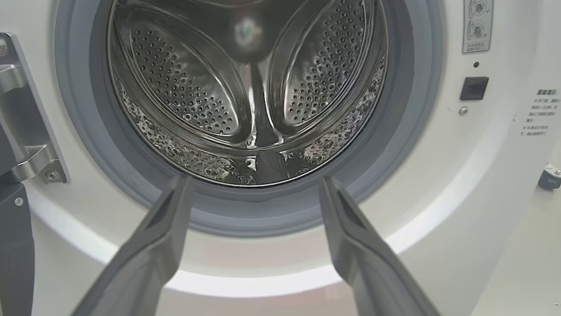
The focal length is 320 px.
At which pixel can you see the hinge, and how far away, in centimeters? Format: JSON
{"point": [18, 113], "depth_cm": 26}

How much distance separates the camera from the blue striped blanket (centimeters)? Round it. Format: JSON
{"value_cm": null}

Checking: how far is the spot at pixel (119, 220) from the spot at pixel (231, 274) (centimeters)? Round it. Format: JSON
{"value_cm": 15}

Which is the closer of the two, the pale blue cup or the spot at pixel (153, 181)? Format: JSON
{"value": null}

